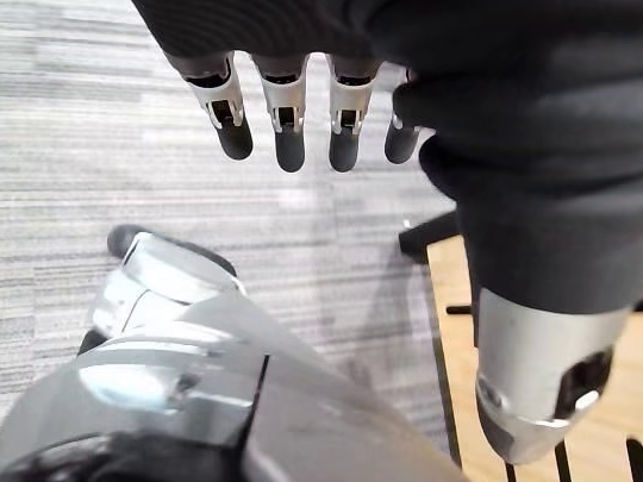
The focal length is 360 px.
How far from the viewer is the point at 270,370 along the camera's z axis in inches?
7.23

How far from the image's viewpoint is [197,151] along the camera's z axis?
0.59 metres

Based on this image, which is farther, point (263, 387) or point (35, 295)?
point (35, 295)

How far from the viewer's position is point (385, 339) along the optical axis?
614 millimetres

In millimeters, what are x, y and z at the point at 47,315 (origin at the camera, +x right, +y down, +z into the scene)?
(-375, 103, 496)

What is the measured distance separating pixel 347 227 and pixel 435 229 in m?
0.15

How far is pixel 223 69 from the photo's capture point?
0.12 meters

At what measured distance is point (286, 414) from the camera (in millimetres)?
144

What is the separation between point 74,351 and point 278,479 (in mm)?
505

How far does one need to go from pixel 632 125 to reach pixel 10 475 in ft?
0.72

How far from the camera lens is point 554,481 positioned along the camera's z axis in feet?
1.26

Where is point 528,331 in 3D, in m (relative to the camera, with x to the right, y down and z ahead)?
(0.043, 0.019, 0.074)

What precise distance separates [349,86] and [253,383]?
136mm

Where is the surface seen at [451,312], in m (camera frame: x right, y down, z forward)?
(0.206, 0.113, 0.563)

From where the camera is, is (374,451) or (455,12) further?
(374,451)

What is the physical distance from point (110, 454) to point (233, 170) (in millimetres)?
513

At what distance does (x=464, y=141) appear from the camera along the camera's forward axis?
61 millimetres

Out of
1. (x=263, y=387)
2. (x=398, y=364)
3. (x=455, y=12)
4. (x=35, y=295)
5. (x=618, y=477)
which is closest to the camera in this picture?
(x=455, y=12)

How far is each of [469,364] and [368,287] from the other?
19.8 cm

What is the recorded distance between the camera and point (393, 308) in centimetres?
63.0

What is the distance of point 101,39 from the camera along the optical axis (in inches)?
23.18

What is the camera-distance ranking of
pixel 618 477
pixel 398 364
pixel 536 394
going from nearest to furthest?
pixel 536 394, pixel 618 477, pixel 398 364

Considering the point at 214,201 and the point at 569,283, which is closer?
the point at 569,283
